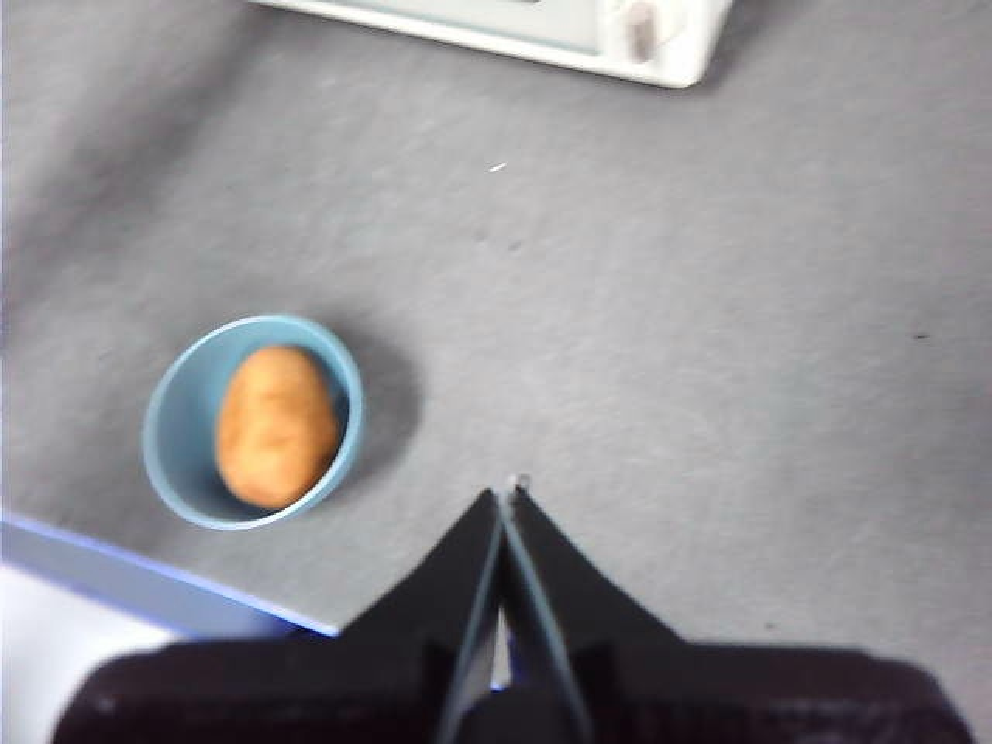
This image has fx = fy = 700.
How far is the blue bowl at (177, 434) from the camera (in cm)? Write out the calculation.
Real size ≈ 12.3 cm
Edge pixels: (144, 458), (360, 386)
Size in the image = sqrt((360 - 144)^2 + (458 - 386)^2) = 228 px
Distance = focal length * real size / size in the image = 700 * 12.3 / 228 = 37.8 cm
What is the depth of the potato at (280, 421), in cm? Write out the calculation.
Real size ≈ 9.4 cm
Edge pixels: (258, 506), (300, 349)
Size in the image = sqrt((300 - 258)^2 + (506 - 349)^2) = 163 px
Distance = focal length * real size / size in the image = 700 * 9.4 / 163 = 40.4 cm
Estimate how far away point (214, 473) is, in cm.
41.9
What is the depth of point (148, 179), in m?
0.527
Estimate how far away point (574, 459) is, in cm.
41.4
